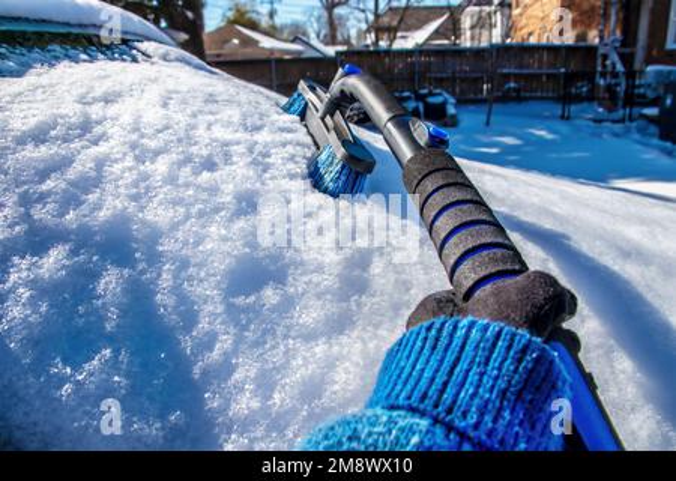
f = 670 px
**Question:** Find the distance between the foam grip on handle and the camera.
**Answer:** About 24.6 inches

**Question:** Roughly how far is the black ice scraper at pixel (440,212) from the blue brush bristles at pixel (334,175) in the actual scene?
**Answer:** About 10.1 inches

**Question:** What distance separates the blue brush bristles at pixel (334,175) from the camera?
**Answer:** About 34.4 inches

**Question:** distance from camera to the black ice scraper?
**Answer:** About 25.4 inches

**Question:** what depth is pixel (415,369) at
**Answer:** About 19.7 inches

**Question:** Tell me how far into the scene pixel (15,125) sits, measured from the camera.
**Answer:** About 31.1 inches

